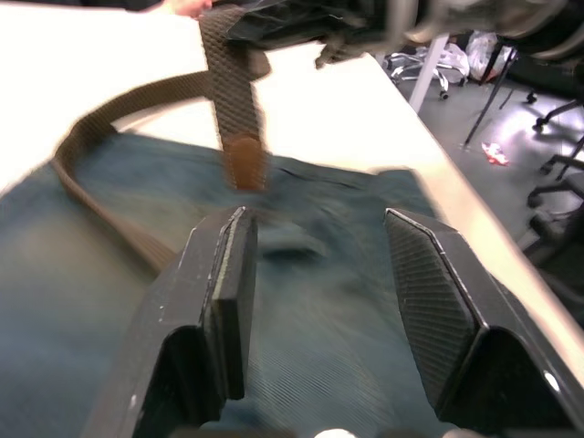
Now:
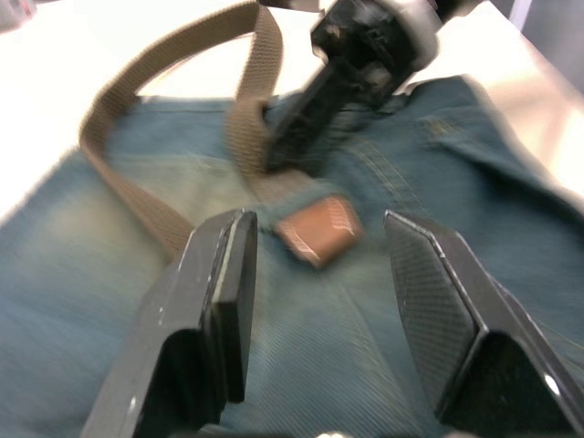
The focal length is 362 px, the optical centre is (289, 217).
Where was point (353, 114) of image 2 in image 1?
[325, 184]
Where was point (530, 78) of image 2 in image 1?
[446, 176]
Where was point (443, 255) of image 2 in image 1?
on the gripper
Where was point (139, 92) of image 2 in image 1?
[112, 122]
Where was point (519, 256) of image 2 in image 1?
hidden
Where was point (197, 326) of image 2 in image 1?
on the gripper
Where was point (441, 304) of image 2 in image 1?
on the gripper
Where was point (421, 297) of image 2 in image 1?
on the gripper
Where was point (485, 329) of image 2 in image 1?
on the gripper
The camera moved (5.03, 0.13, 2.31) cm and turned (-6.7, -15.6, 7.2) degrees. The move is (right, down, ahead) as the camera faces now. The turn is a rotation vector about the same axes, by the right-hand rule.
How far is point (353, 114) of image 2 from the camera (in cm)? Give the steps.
Match in image 1: (325, 184)
Lens distortion: small
Corrected for the turn = (325, 184) rotated by (6.7, 15.6, -7.2) degrees = (424, 126)
Parallax in x = 424 - 353 = 71 px
Pixels from centre = 424 - 289 = 135 px
Depth = (focal length · move right - pixels from centre · move ahead) / parallax = (362 · 5.03 - 135 · 2.31) / 71 = (1820.86 - 311.85) / 71 = 1509.01 / 71 = 21.3 cm
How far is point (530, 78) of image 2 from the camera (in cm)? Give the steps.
Match in image 1: (446, 176)
Lens distortion: too large to triangulate
Estimated depth ≈ 25.3 cm
